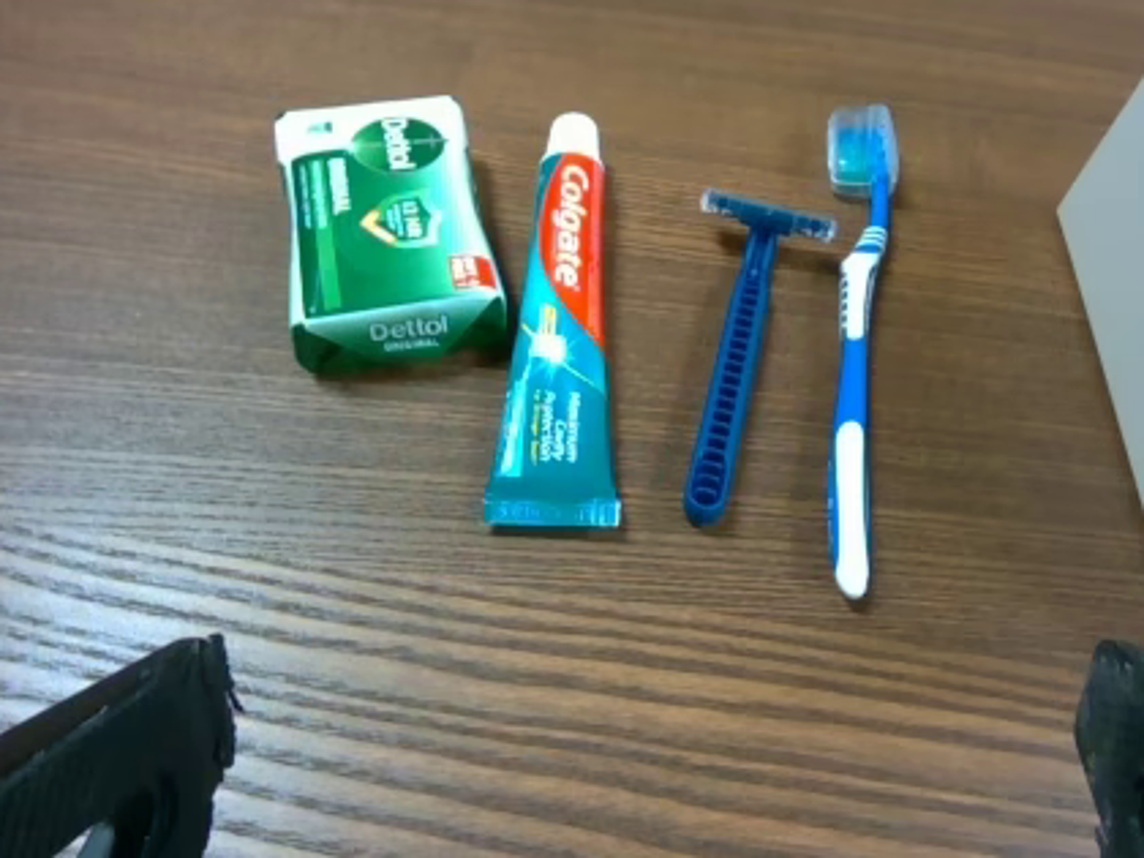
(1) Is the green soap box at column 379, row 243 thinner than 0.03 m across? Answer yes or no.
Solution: no
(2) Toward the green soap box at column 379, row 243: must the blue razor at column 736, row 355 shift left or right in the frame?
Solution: left
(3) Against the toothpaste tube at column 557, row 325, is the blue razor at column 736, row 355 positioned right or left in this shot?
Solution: right
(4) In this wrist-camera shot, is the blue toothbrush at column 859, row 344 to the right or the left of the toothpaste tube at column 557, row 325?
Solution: right
